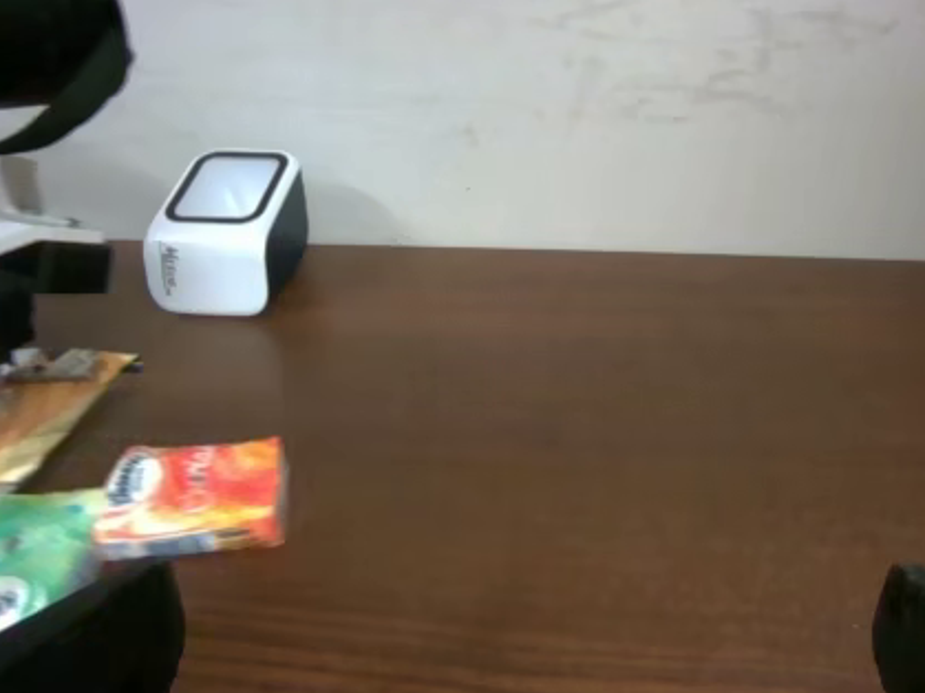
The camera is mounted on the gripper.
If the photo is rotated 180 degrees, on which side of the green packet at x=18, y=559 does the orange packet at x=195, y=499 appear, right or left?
left
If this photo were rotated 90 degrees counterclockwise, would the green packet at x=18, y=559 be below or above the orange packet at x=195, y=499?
below
